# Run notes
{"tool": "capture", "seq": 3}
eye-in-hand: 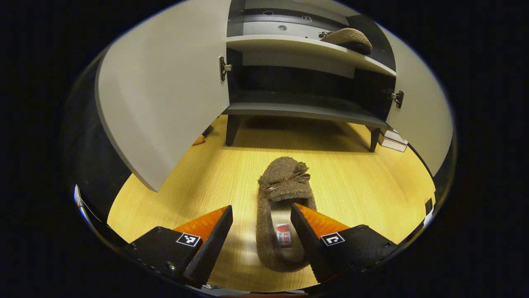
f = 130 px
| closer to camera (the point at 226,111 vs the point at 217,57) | the point at 217,57 |
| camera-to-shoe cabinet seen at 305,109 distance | 9.5 in |
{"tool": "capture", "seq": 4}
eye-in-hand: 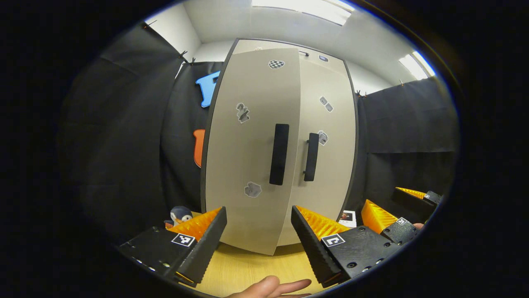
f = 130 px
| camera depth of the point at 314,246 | 2.6 in |
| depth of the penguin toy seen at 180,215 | 17.4 in |
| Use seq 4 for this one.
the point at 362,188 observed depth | 35.0 in |
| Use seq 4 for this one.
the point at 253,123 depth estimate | 11.3 in |
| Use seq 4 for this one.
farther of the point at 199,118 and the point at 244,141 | the point at 199,118 |
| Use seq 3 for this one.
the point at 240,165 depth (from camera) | 10.2 in |
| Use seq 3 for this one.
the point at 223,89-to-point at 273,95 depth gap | 4.7 in |
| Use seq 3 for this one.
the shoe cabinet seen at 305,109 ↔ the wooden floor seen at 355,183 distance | 7.7 in |
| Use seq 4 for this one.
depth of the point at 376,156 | 32.8 in |
